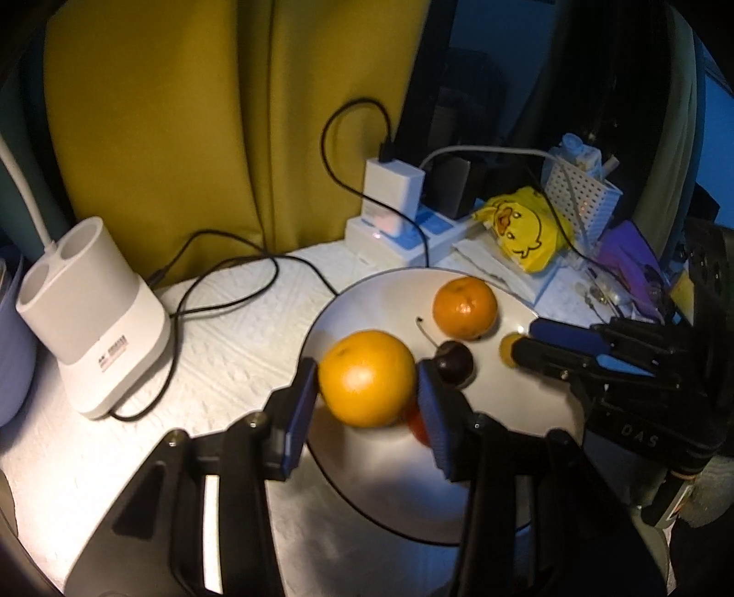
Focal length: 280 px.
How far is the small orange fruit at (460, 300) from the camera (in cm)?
18.1
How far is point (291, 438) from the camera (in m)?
0.08
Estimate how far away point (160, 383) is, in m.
0.14
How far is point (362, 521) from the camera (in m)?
0.10
